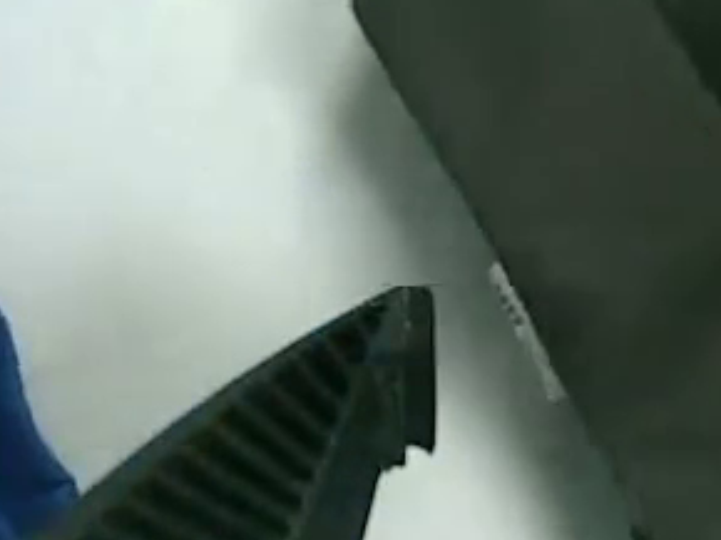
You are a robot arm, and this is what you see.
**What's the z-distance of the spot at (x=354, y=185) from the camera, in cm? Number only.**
19.5

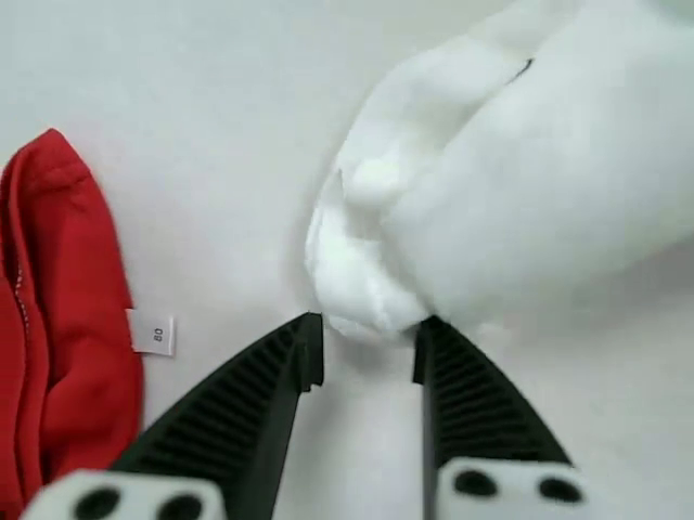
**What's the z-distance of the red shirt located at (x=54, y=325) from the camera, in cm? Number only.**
17.2

